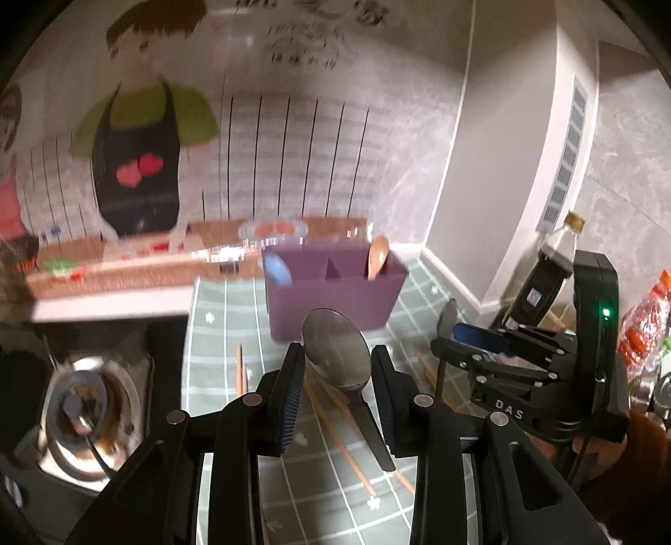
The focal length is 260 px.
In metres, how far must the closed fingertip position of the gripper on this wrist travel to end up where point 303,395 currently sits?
0.189

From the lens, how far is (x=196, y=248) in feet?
1.262

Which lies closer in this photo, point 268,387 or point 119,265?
point 268,387

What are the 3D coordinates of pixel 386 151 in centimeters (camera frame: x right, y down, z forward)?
(8.3, -22.2, 38.6)

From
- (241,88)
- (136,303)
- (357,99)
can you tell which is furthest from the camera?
(136,303)

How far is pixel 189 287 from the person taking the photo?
40.0cm

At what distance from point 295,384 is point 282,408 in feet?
0.067

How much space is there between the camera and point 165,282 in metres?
0.384

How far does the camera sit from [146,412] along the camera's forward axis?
209 millimetres

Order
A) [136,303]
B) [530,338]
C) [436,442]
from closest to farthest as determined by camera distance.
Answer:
1. [436,442]
2. [530,338]
3. [136,303]

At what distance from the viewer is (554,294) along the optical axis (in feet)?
0.935

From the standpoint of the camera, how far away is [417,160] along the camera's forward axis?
411 mm

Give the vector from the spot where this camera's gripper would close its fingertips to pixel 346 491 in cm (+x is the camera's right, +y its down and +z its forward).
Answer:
(1.0, 17.4, 6.5)

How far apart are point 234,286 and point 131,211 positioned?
0.743 feet

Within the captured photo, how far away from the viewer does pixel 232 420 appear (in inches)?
2.58

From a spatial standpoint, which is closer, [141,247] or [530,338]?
[530,338]

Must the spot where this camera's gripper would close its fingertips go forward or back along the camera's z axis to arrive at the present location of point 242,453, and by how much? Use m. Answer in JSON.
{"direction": "back", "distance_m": 0.077}

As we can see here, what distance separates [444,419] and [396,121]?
428 millimetres

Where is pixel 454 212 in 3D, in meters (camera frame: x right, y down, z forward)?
(0.223, -0.134, 0.437)

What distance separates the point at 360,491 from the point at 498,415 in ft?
0.713

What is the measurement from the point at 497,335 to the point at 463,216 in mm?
294

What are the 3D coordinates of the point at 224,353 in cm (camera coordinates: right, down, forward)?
(-14.9, 9.3, 31.3)

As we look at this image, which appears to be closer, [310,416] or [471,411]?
[310,416]

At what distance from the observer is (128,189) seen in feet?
0.924

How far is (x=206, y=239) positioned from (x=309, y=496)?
39.0 centimetres

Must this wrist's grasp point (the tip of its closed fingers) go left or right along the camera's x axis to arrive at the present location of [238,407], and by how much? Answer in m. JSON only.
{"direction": "left", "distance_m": 0.031}

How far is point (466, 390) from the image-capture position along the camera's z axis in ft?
1.035
